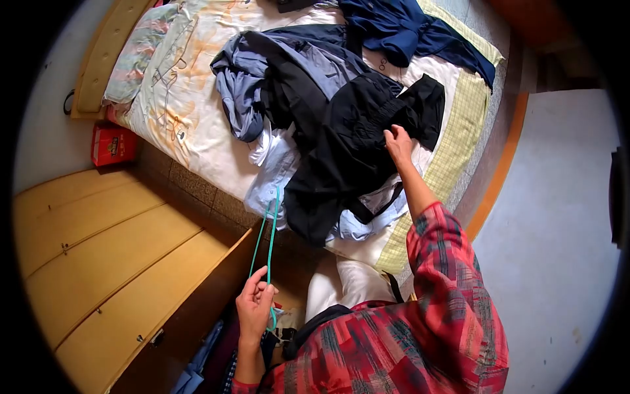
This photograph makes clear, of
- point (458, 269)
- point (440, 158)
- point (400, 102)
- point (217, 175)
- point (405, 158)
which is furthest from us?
point (217, 175)

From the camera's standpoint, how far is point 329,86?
51.6cm

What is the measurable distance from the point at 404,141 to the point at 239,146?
1.756 ft

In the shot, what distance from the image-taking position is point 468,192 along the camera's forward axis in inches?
43.46

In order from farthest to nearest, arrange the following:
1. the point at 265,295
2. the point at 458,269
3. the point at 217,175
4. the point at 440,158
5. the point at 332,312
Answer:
the point at 217,175 → the point at 440,158 → the point at 332,312 → the point at 265,295 → the point at 458,269

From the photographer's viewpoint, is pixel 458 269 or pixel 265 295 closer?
pixel 458 269

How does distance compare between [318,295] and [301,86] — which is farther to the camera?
[318,295]

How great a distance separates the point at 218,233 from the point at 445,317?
1364 millimetres

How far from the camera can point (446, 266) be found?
0.776 feet

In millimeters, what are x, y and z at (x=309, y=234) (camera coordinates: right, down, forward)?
(-33, 115, 659)

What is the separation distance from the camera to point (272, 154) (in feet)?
2.022

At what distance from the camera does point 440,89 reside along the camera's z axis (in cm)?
54.0

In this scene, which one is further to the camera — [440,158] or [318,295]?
[318,295]

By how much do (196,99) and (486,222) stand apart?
5.571 ft

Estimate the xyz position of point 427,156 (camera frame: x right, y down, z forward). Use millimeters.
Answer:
(373, -151, 614)

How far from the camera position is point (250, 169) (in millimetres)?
671

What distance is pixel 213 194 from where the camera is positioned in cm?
124.3

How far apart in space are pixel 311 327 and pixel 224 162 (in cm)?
62.6

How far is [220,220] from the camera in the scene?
4.197 feet

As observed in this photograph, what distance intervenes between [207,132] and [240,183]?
0.247 metres

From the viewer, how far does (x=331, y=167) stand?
0.540 meters

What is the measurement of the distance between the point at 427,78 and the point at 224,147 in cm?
77.3

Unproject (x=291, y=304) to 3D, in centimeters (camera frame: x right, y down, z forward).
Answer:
(-20.4, 75.2, 129.0)
